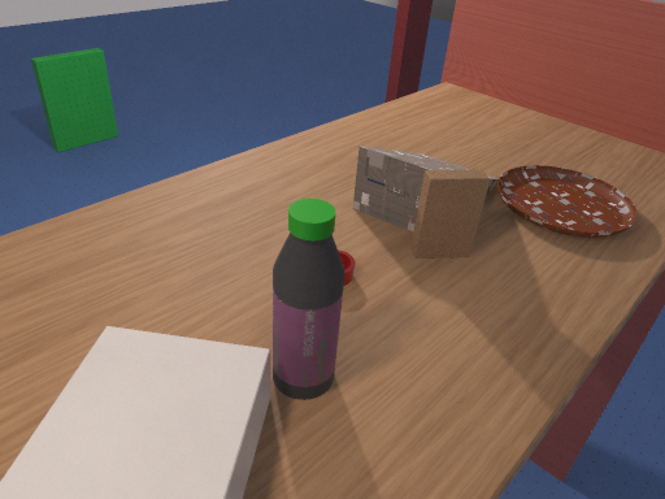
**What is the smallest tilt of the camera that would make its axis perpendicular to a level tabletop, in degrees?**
54 degrees.

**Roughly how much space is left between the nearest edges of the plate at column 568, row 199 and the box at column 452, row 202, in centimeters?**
9.5cm.

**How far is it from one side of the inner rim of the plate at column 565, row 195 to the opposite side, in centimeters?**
16.5cm.

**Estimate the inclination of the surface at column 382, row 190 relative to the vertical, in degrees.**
0 degrees.

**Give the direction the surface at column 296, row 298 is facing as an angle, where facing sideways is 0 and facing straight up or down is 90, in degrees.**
0 degrees.

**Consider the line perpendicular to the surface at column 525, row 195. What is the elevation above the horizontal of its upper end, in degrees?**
90 degrees.

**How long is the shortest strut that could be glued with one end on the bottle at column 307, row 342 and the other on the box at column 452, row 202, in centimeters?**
17.5cm.

